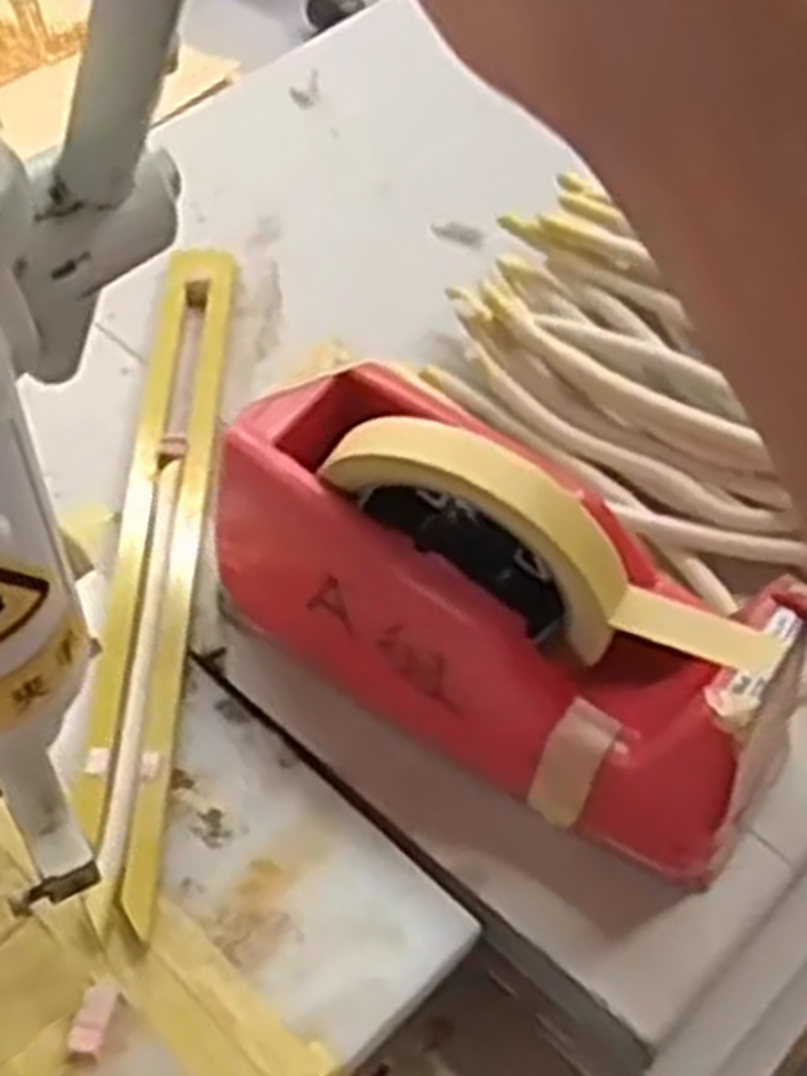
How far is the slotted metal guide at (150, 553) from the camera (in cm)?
52.6
